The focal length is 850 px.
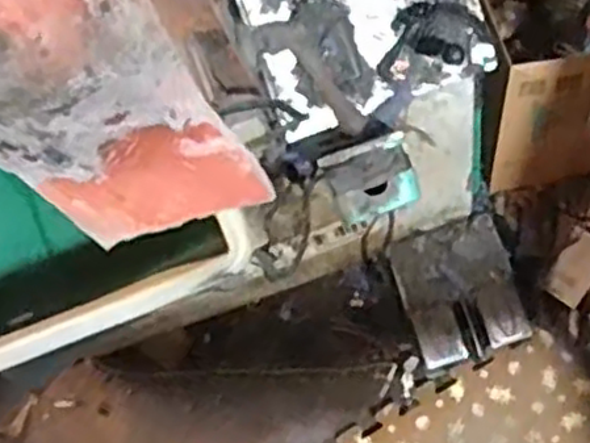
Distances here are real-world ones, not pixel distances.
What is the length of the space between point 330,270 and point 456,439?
13.34 inches

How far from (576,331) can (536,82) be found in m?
0.417

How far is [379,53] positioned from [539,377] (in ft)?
2.244

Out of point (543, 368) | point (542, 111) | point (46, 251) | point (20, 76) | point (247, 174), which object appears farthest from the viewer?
point (543, 368)

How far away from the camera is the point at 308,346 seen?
1397 mm

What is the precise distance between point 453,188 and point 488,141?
8.7cm

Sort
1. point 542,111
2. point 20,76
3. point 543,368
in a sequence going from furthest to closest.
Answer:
point 543,368, point 542,111, point 20,76

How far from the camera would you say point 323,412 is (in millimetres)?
1345

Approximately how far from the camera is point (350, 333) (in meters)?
1.368

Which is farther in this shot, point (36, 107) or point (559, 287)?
point (559, 287)

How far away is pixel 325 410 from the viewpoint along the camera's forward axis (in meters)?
1.344

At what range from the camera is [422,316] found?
1317 millimetres

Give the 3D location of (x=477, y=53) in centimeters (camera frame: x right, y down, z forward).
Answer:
(17.7, -16.3, 79.8)

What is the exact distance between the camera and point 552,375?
127.2 cm

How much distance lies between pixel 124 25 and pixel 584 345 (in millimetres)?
1062

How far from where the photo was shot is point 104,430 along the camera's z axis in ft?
4.853

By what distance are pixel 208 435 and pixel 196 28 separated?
1055 mm

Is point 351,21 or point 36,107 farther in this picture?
point 351,21

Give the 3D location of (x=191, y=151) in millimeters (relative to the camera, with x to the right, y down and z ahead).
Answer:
(-55, -38, 467)

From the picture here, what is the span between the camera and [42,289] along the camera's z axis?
76.2 centimetres

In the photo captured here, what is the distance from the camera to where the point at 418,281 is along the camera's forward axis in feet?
4.347

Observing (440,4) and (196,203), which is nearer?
(196,203)

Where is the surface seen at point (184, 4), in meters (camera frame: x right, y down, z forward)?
(-0.053, -0.107, 0.417)
